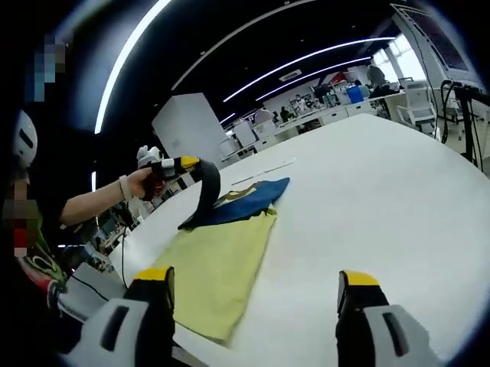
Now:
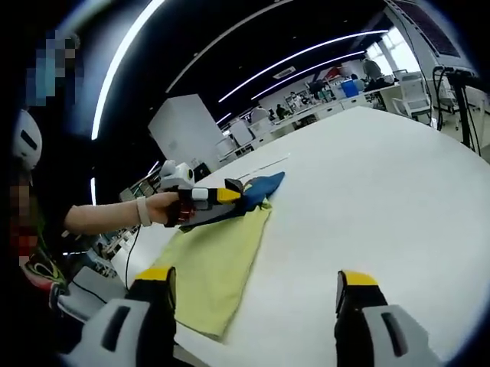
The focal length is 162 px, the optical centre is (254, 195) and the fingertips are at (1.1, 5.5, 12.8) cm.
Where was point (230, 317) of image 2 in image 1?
[235, 321]
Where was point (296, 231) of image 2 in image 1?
[302, 238]
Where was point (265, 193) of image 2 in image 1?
[270, 199]
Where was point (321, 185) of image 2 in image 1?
[327, 193]
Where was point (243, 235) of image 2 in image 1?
[247, 239]
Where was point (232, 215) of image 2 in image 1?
[236, 218]
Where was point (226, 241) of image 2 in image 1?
[230, 245]
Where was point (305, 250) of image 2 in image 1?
[310, 257]
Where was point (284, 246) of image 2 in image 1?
[290, 253]
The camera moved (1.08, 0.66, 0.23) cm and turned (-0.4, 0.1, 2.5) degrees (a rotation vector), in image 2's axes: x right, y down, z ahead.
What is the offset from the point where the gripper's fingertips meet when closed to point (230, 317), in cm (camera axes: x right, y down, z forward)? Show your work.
In image 1: (235, 321)
Lens distortion: too large to triangulate
Depth by eye ~ 13.7 cm
Right of the camera ~ -2.6 cm
Down from the camera ~ 13.1 cm
Offset = (right, down, depth) - fingertips = (-2.6, 13.1, 13.7) - (1.1, 5.5, 12.8) = (-3.7, 7.6, 0.9) cm
Would the fingertips close on that exact spot? no
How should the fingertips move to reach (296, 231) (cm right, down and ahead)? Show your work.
In image 1: (302, 238)
Lens distortion: small
With the camera's turn undone = (302, 238) rotated by (0.4, -0.1, -2.5) degrees = (303, 235)
Shift in x = 303 - 296 = 7 px, too small to triangulate
Depth by eye ~ 21.1 cm
Right of the camera ~ 5.8 cm
Down from the camera ~ 4.8 cm
Offset = (right, down, depth) - fingertips = (5.8, 4.8, 21.1) - (1.1, 5.5, 12.8) = (4.7, -0.7, 8.3) cm
Would the fingertips close on that exact spot? no
